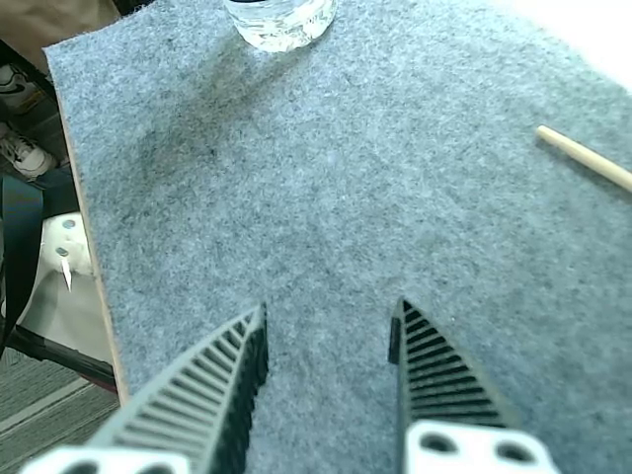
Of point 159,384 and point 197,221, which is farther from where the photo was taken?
point 197,221

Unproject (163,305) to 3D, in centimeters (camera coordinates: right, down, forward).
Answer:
(-6.5, 3.0, 19.5)

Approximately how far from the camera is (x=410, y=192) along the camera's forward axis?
0.19 meters

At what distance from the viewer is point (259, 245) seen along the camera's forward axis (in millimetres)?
196

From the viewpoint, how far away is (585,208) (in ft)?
0.55

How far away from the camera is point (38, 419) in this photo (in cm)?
95.3

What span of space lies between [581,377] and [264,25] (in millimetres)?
211

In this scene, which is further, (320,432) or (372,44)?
(372,44)

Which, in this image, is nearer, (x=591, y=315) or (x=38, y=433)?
(x=591, y=315)

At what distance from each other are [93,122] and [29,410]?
38.09 inches

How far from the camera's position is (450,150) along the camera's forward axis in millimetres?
192

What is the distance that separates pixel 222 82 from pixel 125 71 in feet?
0.23

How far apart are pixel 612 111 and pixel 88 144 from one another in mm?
257

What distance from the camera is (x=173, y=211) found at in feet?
0.71

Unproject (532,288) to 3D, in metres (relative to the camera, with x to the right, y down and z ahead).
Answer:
(0.078, 0.018, 0.159)

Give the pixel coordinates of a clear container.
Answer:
[281, 20]

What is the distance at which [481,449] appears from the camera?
7.3 centimetres

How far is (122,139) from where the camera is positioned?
24.6 cm
